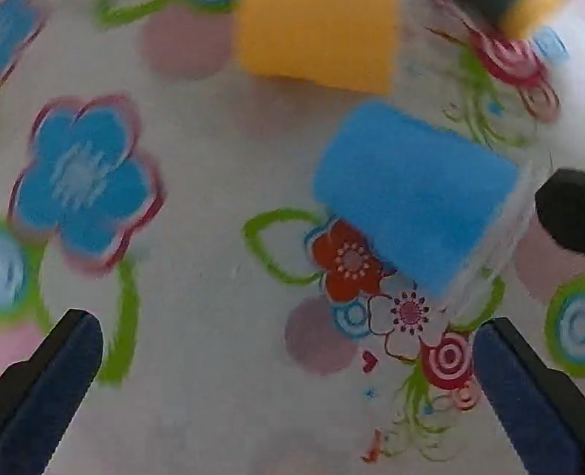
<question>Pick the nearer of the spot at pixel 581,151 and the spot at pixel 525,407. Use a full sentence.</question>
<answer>For the spot at pixel 581,151 versus the spot at pixel 525,407, closer to the camera is the spot at pixel 525,407.</answer>
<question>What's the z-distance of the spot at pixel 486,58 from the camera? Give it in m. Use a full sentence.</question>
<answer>From where the picture was taken, the spot at pixel 486,58 is about 0.239 m away.</answer>
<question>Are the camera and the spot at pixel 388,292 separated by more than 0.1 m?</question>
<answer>yep</answer>
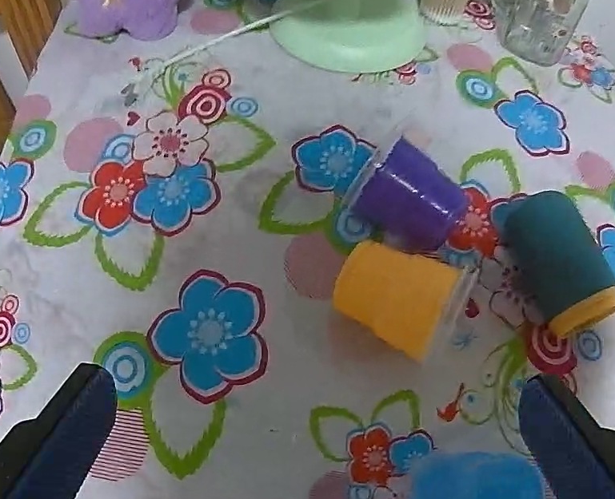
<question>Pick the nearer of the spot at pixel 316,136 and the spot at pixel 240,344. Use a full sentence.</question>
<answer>For the spot at pixel 316,136 versus the spot at pixel 240,344, closer to the camera is the spot at pixel 240,344.</answer>
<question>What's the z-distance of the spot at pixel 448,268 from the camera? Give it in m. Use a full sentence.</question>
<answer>From where the picture was taken, the spot at pixel 448,268 is about 0.301 m away.</answer>
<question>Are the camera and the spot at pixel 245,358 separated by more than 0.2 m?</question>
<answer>yep</answer>
